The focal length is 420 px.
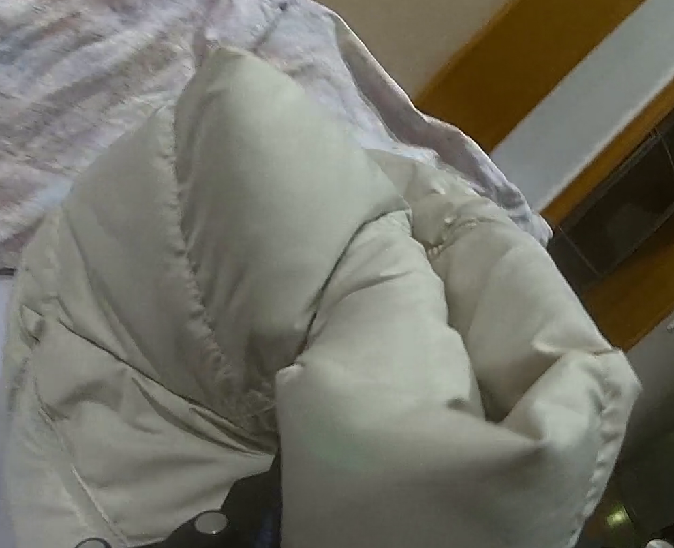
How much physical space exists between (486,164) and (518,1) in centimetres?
25.7

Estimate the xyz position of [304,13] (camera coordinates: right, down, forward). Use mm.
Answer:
(-43, -295, 406)

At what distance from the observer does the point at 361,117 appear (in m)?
0.46

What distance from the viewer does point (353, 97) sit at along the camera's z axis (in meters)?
0.45

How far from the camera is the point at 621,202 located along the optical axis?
1188 mm

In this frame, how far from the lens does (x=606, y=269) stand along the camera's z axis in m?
1.44

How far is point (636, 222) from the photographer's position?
127.3 cm

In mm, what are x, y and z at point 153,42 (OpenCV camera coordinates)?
(-177, -227, 332)

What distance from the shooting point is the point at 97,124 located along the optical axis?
0.33 m

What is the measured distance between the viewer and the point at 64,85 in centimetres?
29.5

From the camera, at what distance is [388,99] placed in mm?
469

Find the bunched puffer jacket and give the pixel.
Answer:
(312, 341)

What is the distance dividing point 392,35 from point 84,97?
0.37m

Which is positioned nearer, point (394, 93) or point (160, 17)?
point (160, 17)

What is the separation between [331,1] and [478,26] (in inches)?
8.23

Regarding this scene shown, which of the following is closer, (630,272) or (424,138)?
(424,138)

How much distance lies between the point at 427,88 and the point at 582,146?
0.34 metres

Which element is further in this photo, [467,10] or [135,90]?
[467,10]
